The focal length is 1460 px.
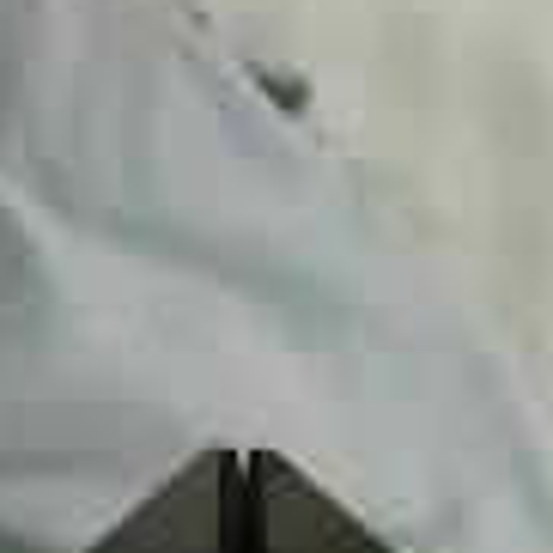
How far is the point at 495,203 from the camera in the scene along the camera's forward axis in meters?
0.569

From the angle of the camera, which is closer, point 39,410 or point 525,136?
point 39,410

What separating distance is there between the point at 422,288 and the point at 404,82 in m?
0.076

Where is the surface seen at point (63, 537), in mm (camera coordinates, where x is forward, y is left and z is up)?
(408, 59, -73)

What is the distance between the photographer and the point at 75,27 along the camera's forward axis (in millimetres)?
432

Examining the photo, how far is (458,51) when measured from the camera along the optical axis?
56.0 cm

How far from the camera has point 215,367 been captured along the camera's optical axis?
17.99 inches

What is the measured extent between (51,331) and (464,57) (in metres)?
0.226

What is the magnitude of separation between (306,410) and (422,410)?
0.195 feet

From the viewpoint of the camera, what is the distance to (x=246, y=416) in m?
0.463

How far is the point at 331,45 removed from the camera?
1.671 feet

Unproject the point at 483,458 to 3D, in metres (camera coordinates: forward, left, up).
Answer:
(0.548, -0.077, -0.068)

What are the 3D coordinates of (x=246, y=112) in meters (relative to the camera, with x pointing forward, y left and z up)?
(0.477, 0.010, 0.054)

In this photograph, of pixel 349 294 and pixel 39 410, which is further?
pixel 349 294

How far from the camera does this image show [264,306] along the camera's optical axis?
1.555ft

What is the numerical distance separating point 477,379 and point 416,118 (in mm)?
101

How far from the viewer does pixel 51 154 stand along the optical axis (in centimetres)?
42.0

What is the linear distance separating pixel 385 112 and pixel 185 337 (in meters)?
0.129

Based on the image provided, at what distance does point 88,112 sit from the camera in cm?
43.1

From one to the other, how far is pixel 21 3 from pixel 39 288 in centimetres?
8.2

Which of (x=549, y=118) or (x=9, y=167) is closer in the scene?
(x=9, y=167)
